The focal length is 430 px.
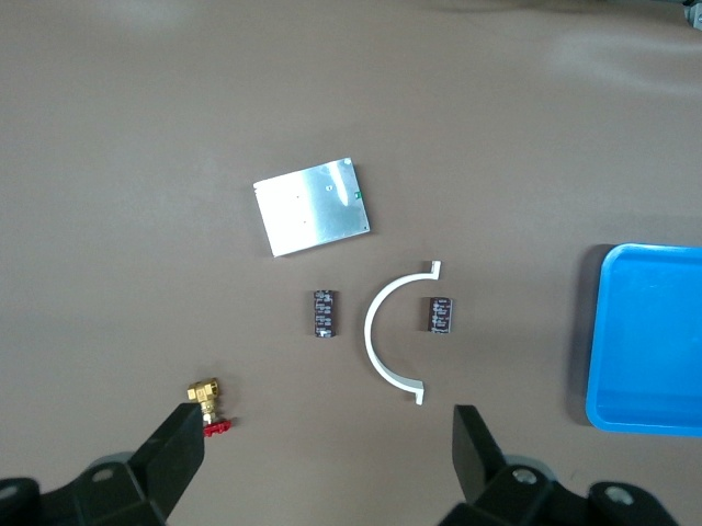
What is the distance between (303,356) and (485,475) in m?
0.505

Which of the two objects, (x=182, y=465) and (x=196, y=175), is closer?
(x=182, y=465)

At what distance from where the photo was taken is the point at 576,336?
606 mm

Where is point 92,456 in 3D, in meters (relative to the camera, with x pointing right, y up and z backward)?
(-0.376, -0.271, -0.605)

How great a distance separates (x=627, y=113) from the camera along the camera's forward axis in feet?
1.919

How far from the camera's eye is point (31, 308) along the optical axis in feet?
1.926

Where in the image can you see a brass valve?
[205, 397]

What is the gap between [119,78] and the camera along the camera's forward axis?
22.36 inches

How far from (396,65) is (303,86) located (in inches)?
5.10

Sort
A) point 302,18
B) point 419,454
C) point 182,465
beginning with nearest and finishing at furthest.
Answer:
point 182,465 → point 302,18 → point 419,454

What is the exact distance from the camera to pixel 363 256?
593 millimetres

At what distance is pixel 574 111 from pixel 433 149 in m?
0.202

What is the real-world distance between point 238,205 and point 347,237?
0.156m

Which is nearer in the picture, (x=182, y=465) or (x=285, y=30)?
(x=182, y=465)

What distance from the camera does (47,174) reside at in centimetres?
57.5

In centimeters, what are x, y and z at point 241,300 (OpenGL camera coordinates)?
(-15.7, -4.6, -59.4)

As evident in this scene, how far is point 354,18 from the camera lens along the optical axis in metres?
0.569

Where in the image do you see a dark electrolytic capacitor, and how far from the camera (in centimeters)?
[441, 316], 57.1 centimeters

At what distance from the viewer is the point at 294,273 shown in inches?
23.36
